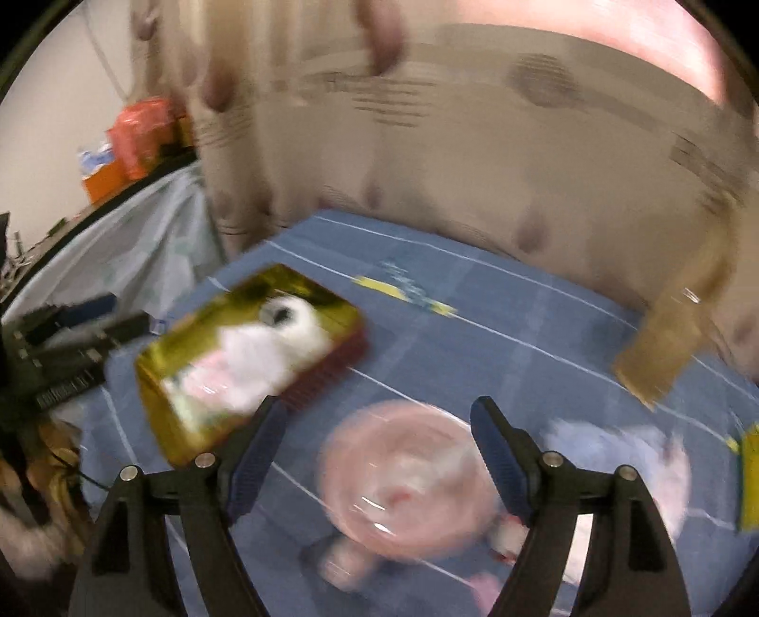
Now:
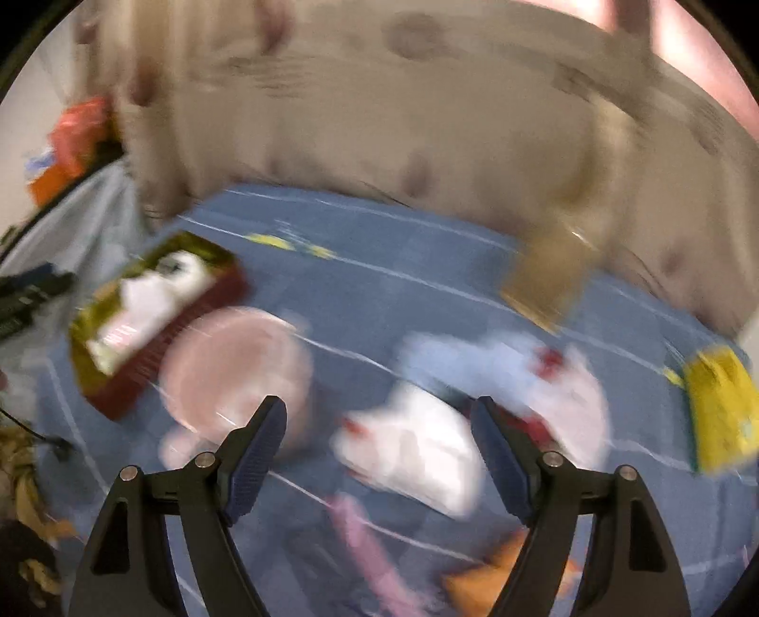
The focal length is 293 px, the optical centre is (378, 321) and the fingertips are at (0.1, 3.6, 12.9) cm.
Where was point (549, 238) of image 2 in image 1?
[660, 314]
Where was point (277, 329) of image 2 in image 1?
[456, 429]
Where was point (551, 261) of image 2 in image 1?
[662, 338]
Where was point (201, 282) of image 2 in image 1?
[319, 339]
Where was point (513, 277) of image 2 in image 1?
[626, 353]
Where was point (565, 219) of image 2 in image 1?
[674, 294]
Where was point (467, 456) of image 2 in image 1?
[578, 530]
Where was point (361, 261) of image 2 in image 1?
[483, 322]
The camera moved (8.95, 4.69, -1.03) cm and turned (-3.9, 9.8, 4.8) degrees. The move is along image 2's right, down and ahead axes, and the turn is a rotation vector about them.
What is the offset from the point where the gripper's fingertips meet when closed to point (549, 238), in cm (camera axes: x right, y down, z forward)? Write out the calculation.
Match in image 1: (660, 314)
Lens distortion: too large to triangulate
Depth by eye ~ 23.3 cm
Right of the camera ~ 16.0 cm
Down from the camera ~ -7.8 cm
Offset = (right, down, depth) - fingertips = (16.0, -7.8, 23.3) - (0.1, 3.6, 12.9) = (15.9, -11.4, 10.4) cm
Between the fingers? no
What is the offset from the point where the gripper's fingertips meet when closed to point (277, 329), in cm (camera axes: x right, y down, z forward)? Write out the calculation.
Match in image 1: (456, 429)
Lens distortion: small
Without the rotation = (456, 429) rotated by (3.9, -9.8, -4.8) degrees = (411, 399)
Shift in x = 411 - 277 = 134 px
Pixels from centre = 411 - 378 = 33 px
Depth = (focal length * move right - pixels from centre * move ahead) / shift = (293 * 8.95 - 33 * (-1.03)) / 134 = (2622.35 - (-33.99)) / 134 = 2656.34 / 134 = 19.8 cm
Right of the camera ~ -7.1 cm
Down from the camera ~ 0.5 cm
Offset = (right, down, depth) - fingertips = (-7.1, 0.5, 19.8) - (0.1, 3.6, 12.9) = (-7.2, -3.1, 6.9) cm
Between the fingers? no
